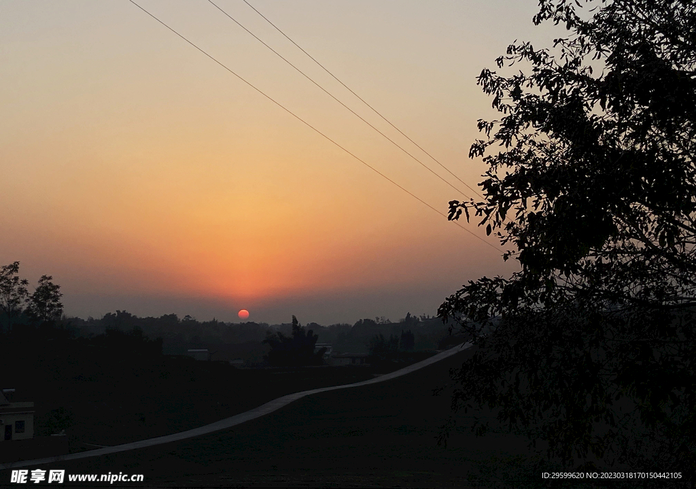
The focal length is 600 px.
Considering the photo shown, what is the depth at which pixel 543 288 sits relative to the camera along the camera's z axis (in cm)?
868

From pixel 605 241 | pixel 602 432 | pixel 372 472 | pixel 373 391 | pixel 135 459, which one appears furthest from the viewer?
pixel 373 391

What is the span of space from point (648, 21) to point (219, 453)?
30888 mm

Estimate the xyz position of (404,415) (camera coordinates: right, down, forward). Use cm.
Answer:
(456, 1392, 4862)

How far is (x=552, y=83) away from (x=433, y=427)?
3667cm

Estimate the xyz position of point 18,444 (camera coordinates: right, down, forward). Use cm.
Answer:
(-1827, 1106, 3312)

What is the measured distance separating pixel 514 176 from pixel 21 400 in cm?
6963

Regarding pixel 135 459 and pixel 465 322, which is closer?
pixel 465 322

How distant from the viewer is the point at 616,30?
30.5ft

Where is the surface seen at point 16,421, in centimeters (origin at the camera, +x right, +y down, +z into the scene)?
(-2145, 1144, 3872)

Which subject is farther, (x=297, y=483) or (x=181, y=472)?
(x=181, y=472)

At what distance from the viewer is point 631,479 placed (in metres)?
10.7

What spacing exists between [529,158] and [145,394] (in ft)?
232

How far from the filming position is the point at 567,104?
9250 millimetres

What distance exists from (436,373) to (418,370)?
6.41 metres

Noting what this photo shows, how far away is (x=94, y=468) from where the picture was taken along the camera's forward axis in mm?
26922

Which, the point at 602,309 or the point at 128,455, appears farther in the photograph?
the point at 128,455

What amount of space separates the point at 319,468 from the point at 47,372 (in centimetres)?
6122

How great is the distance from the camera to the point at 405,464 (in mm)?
28328

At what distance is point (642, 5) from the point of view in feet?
29.6

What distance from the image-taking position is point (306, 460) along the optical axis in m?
29.7

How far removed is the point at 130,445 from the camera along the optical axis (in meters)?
37.6

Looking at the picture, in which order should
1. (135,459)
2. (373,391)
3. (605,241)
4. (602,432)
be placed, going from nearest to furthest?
(605,241)
(135,459)
(602,432)
(373,391)
